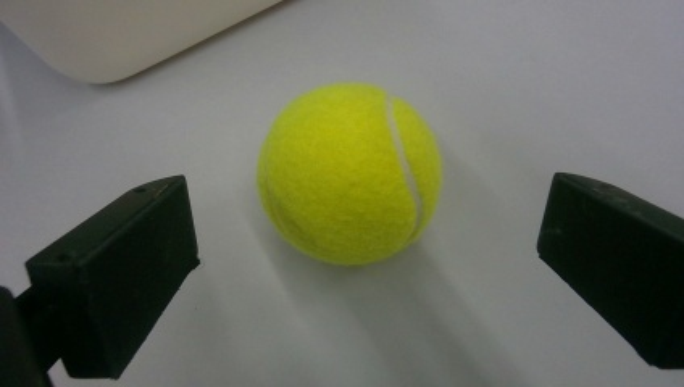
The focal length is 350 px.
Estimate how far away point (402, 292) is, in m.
0.140
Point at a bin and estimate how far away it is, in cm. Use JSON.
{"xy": [121, 36], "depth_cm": 18.3}
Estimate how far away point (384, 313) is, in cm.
13.7
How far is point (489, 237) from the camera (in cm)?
14.8
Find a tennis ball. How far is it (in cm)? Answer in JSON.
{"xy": [350, 171], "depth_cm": 10.1}
